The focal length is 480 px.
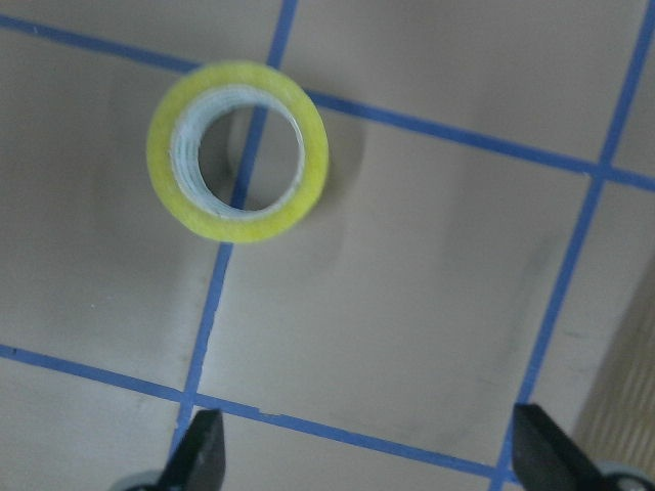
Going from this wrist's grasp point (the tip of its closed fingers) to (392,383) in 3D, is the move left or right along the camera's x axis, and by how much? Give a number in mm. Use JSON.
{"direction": "right", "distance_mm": 35}

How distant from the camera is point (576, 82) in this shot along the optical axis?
32.6 centimetres

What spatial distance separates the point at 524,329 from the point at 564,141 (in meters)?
0.137

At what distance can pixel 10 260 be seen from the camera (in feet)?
1.152

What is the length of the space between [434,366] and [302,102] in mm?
210

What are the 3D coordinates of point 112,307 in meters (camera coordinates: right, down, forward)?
(-0.161, 0.045, 0.353)

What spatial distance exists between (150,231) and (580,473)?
0.309m

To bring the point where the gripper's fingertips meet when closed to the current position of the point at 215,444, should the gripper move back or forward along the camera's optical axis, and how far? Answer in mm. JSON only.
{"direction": "back", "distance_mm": 25}

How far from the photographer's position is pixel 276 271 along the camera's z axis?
347mm

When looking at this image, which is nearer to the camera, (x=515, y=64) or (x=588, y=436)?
(x=515, y=64)

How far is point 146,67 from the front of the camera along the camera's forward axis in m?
0.332

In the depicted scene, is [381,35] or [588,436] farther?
[588,436]

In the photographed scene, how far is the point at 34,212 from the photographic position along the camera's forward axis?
0.346m

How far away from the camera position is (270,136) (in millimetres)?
336

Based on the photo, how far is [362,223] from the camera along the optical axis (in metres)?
0.341

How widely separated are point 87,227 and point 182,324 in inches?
3.90

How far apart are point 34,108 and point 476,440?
15.93 inches

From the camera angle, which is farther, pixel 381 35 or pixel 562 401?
pixel 562 401

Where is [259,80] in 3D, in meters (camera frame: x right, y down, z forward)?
(-0.041, -0.099, 0.282)

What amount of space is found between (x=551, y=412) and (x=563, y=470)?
0.901ft

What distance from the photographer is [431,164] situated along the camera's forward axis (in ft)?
1.099

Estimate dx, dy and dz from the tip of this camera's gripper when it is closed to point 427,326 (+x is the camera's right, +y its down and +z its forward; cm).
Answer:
(6.0, 0.1, 18.9)

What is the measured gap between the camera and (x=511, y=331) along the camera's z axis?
348 mm

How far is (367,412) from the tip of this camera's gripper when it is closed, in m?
0.209

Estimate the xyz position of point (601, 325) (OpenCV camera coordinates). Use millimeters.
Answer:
(199, 57, 346)
